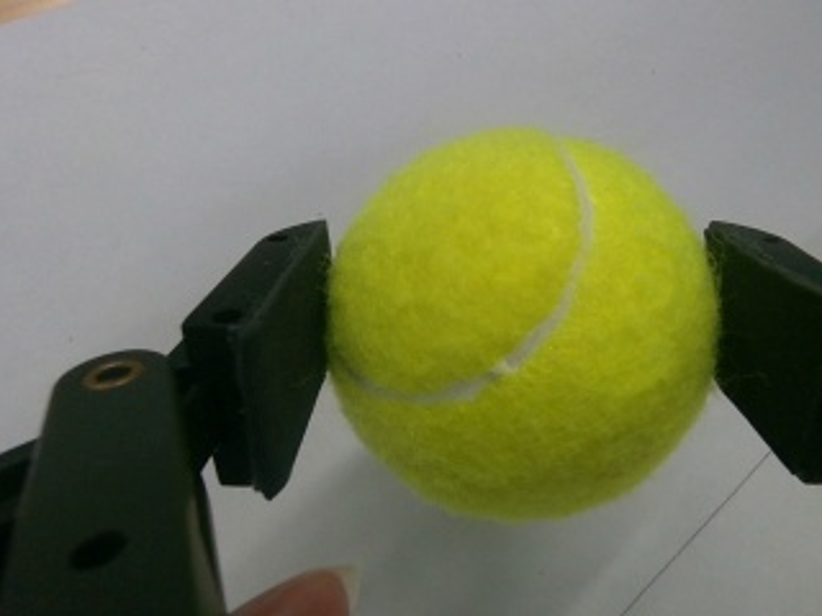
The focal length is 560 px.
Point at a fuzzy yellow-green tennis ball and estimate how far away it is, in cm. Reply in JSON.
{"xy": [525, 319], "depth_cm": 8.0}
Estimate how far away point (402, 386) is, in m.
0.087
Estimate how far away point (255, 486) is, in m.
0.082
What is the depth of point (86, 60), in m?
0.214
